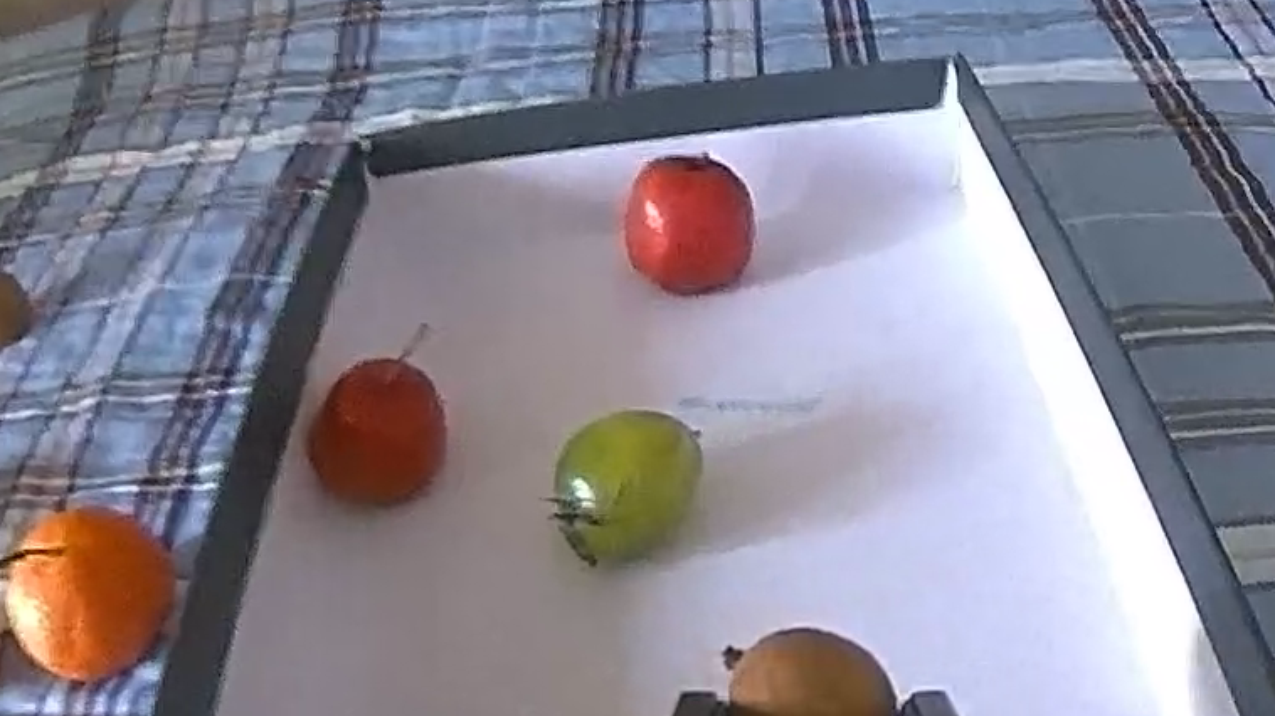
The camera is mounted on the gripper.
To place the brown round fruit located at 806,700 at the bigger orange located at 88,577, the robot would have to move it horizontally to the left in the image.
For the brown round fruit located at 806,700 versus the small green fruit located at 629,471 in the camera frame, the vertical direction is down.
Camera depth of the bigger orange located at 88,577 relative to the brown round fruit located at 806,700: farther.
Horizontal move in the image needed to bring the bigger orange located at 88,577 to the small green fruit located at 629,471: right.
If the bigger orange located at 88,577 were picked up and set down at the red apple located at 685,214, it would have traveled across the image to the right.
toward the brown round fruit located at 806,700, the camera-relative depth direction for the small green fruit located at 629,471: closer
